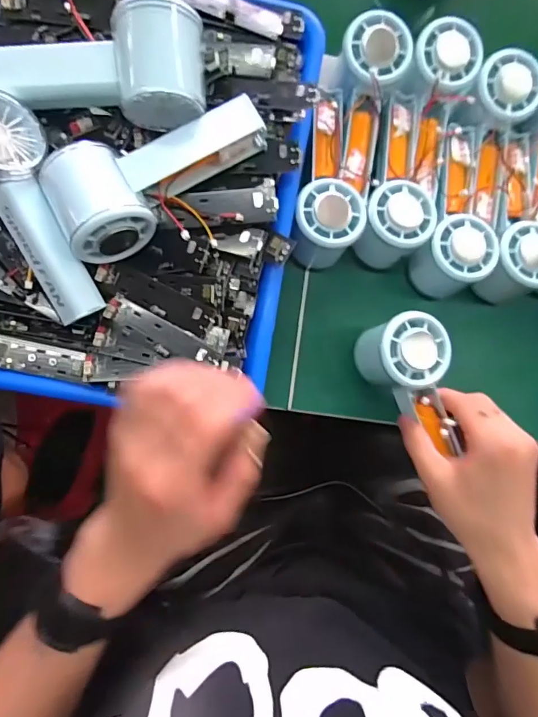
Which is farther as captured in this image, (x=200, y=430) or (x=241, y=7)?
(x=241, y=7)

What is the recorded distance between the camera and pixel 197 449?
240mm

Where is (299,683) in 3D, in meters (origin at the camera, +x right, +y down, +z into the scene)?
(0.020, 0.217, 0.293)

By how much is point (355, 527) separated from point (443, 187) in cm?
32.6

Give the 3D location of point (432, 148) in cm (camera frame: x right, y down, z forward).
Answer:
(14.0, -18.1, 38.2)

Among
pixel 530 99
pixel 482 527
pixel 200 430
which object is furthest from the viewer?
pixel 530 99

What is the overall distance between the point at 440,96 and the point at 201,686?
0.487m

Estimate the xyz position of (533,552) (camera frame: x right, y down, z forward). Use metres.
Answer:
(0.190, 0.140, 0.317)

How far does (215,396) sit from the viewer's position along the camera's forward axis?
245 mm

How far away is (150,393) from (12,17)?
29.1 centimetres

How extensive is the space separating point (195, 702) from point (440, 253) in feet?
1.179

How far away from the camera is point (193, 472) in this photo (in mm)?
241

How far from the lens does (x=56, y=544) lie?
0.958 ft

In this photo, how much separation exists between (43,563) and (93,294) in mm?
185

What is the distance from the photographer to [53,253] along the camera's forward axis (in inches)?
11.87

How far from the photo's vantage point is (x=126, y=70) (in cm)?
28.2

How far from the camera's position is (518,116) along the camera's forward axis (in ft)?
1.256

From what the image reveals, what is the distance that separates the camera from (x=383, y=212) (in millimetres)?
360

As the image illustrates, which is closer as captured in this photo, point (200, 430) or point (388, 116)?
point (200, 430)

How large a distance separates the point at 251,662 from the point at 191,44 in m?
0.412

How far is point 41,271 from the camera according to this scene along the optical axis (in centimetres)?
30.8

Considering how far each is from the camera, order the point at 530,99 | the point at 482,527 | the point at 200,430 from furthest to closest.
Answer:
the point at 530,99 → the point at 482,527 → the point at 200,430
